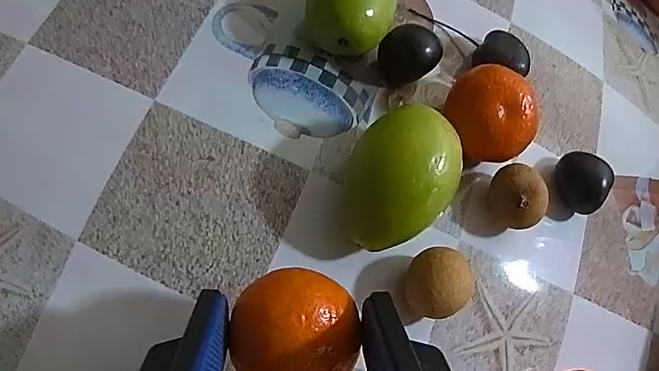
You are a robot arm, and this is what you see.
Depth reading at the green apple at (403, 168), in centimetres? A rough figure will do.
15 centimeters
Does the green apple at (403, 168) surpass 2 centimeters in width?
yes
